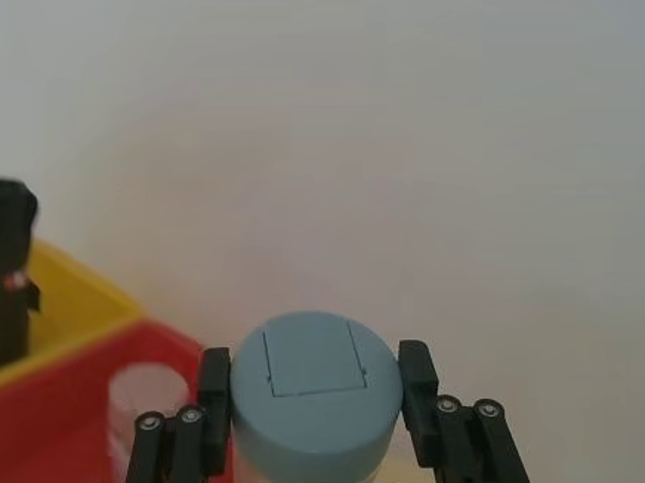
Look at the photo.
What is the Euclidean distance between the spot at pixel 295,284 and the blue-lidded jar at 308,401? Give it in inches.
approx 11.6 inches
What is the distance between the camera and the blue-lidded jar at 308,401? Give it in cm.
15.7 centimeters.
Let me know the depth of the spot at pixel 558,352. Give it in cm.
About 35.8 centimeters from the camera.
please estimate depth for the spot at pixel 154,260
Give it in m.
The spot at pixel 154,260 sits about 0.528 meters away.
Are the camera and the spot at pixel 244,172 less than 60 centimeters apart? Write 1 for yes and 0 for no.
1
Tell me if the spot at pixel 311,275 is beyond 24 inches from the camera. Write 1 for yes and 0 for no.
0
